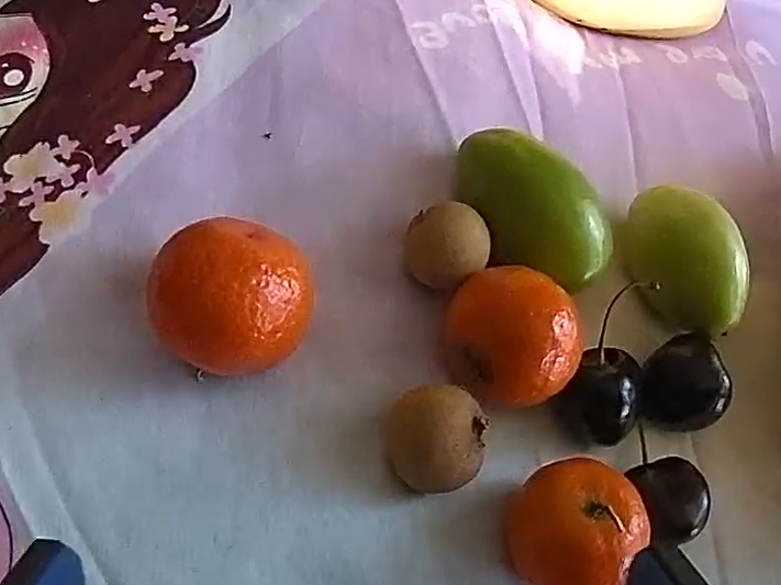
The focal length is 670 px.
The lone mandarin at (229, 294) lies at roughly 0.147 meters from the camera.
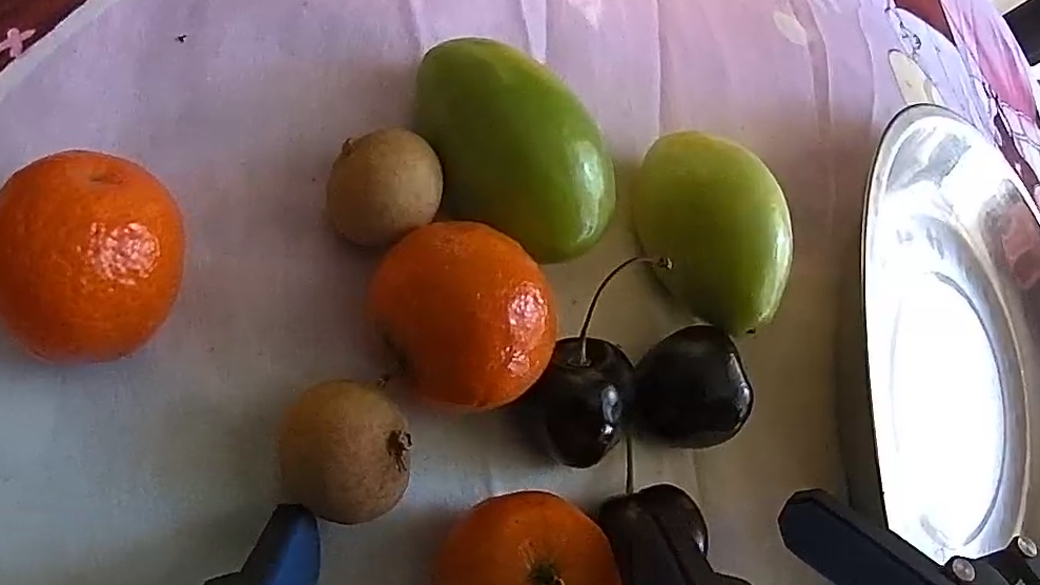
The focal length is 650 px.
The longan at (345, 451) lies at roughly 0.109 meters from the camera.
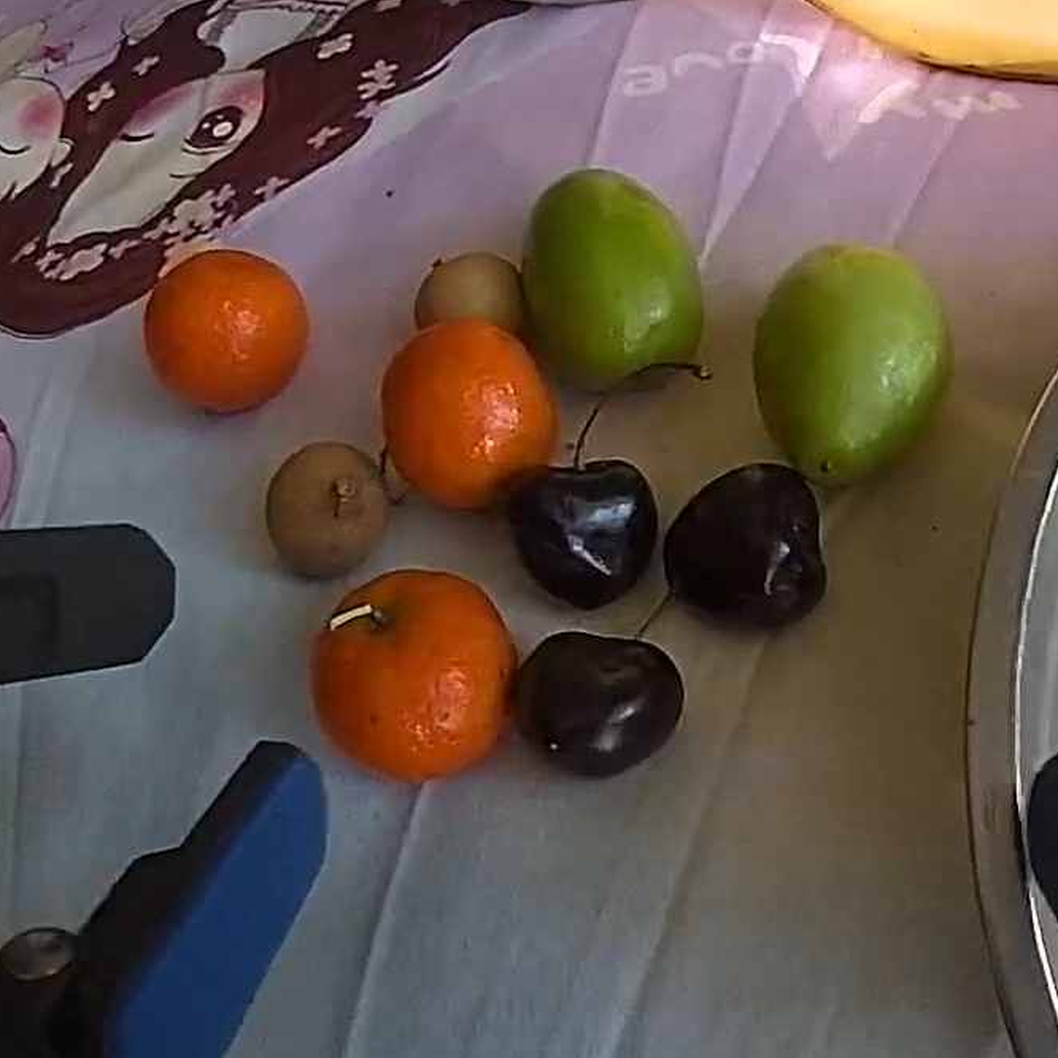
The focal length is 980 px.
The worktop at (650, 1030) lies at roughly 0.135 meters from the camera.
